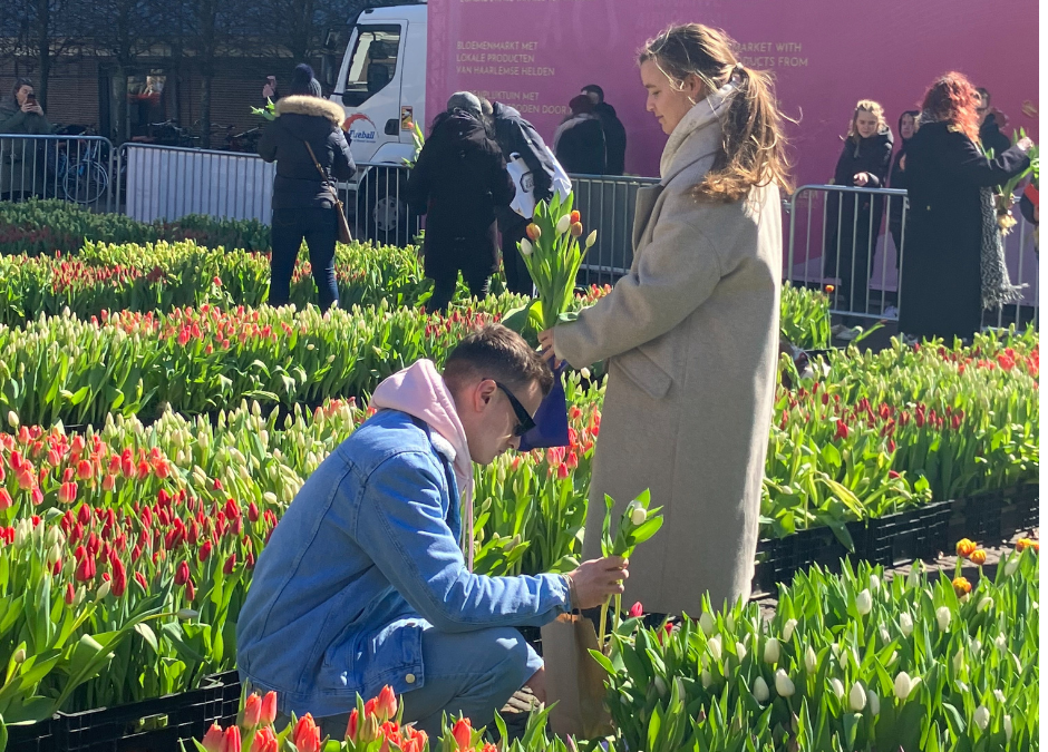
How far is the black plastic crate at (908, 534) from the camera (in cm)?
502.0
